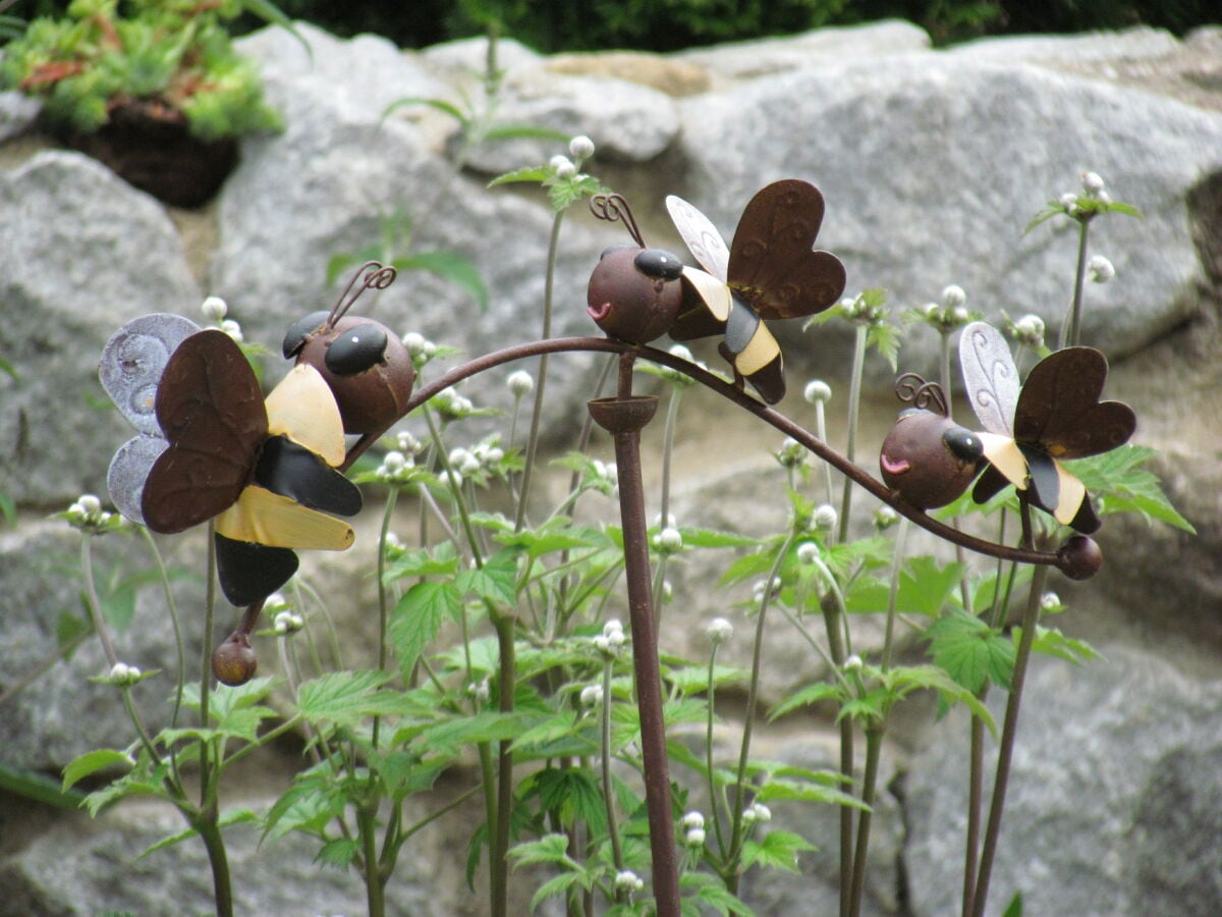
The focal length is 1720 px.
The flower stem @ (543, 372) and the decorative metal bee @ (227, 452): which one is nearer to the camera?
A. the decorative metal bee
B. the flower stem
A
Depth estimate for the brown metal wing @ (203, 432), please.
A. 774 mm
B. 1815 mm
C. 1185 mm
A
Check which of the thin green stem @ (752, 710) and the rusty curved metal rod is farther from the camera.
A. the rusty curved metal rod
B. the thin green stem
B
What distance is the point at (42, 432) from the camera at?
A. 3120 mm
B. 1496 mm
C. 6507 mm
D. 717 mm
B
